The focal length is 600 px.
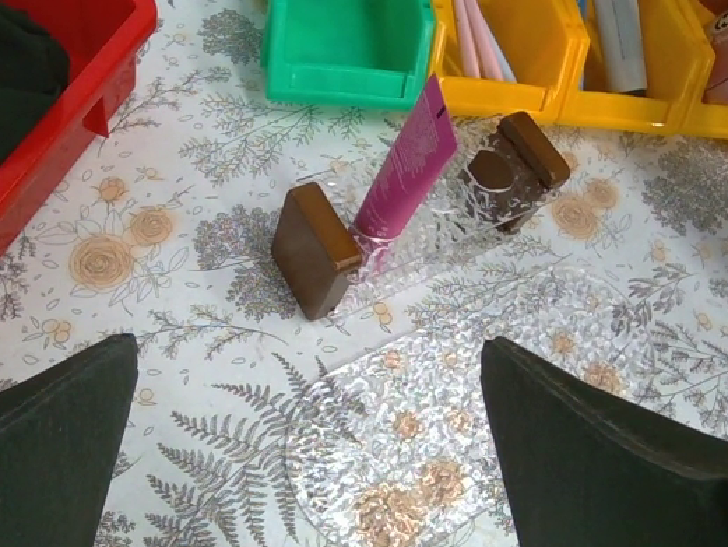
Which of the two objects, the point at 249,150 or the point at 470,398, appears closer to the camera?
the point at 470,398

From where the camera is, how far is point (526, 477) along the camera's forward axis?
0.121 metres

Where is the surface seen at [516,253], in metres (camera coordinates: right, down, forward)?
(0.115, -0.015, 0.470)

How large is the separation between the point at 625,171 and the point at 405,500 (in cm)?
35.4

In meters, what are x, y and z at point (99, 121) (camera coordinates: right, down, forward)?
(-0.176, -0.101, 0.386)

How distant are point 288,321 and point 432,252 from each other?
0.119 metres

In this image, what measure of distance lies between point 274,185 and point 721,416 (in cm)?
36.7

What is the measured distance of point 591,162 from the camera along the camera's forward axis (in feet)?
1.762

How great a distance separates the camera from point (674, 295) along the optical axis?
49.4cm

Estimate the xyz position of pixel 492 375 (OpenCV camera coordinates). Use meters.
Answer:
(0.030, 0.024, 0.143)

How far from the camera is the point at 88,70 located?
13.38 inches

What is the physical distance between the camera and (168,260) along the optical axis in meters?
0.387

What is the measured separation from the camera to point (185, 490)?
12.96 inches

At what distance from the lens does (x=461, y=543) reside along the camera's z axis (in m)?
0.361

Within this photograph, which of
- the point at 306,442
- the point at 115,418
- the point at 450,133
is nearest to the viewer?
the point at 115,418

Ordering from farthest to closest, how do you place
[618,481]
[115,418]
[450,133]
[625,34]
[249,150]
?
[625,34] → [249,150] → [450,133] → [115,418] → [618,481]

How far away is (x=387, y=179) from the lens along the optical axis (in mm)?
331

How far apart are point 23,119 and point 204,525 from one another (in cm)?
23.9

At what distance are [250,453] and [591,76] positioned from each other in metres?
0.462

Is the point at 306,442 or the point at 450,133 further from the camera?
the point at 306,442

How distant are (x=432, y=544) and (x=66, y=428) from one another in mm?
299

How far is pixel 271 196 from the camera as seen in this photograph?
0.431 meters

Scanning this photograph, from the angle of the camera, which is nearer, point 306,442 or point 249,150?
point 306,442
